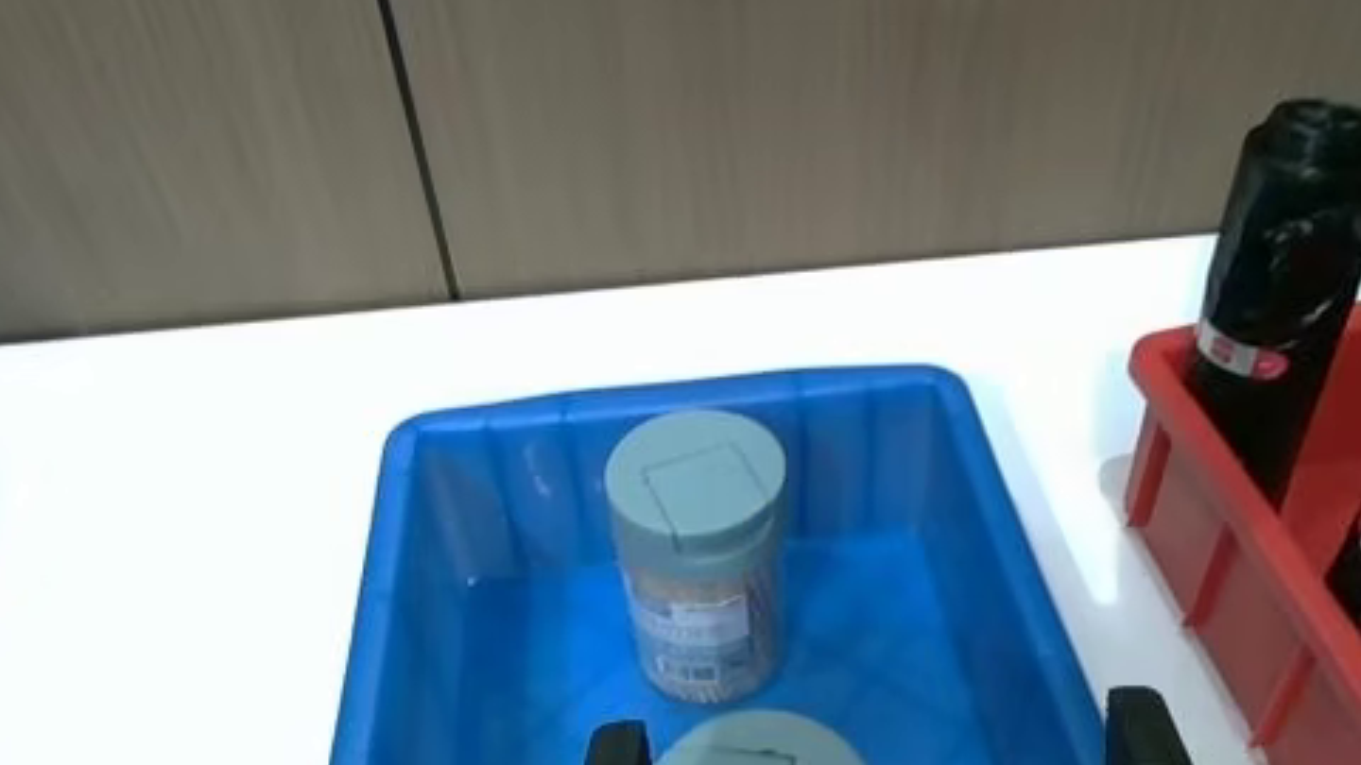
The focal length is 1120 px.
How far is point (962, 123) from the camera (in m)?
0.491
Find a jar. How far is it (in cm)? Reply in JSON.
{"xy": [693, 483], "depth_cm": 29.8}
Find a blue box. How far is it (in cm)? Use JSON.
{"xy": [925, 647], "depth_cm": 35.5}
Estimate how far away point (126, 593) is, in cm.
37.0
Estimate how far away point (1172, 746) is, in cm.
16.4
